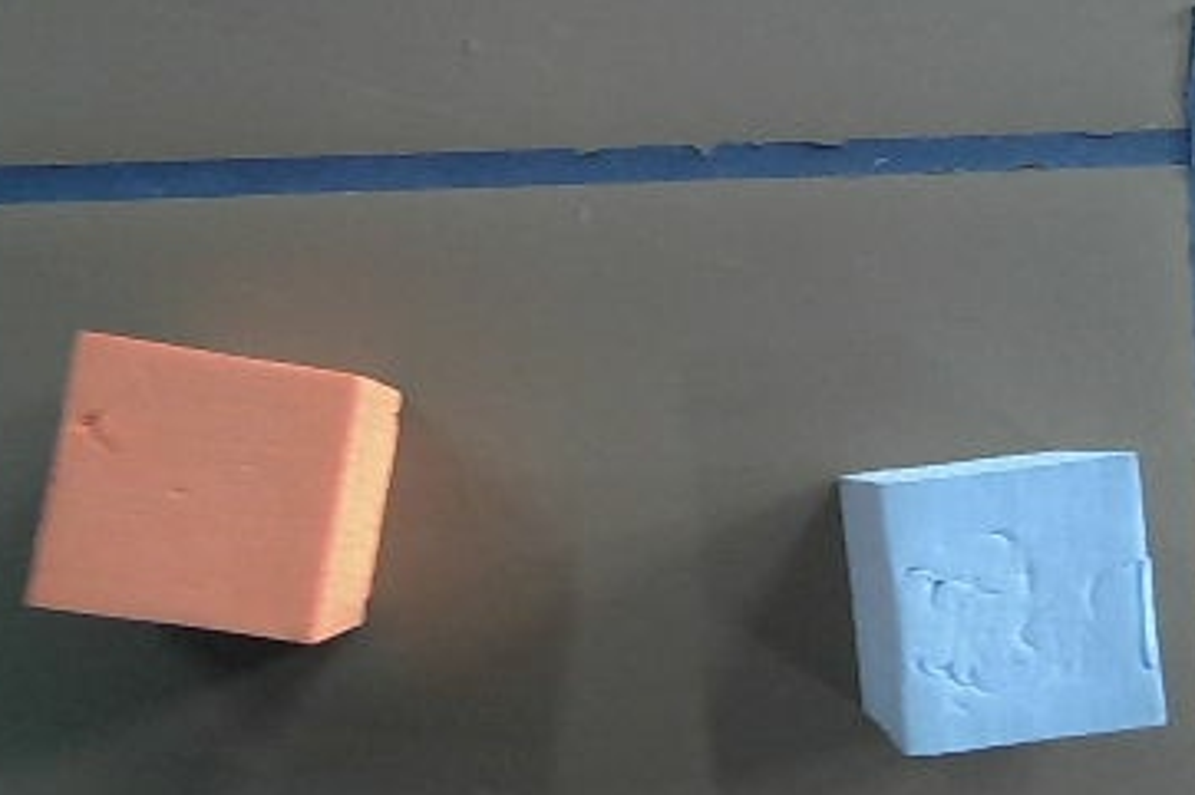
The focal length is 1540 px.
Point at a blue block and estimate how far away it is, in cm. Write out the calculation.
Position in the image: (1001, 572)
Opposite edges: (857, 618), (1149, 585)
Apparent span = √((1149 − 857)² + (618 − 585)²) = 294 px
Physical span ≈ 6.9 cm
Distance from the camera = focal length × physical span / apparent span = 1540 × 6.9 / 294 = 36.1 cm
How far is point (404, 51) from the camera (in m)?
0.401
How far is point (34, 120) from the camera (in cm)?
39.5
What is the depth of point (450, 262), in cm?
39.7
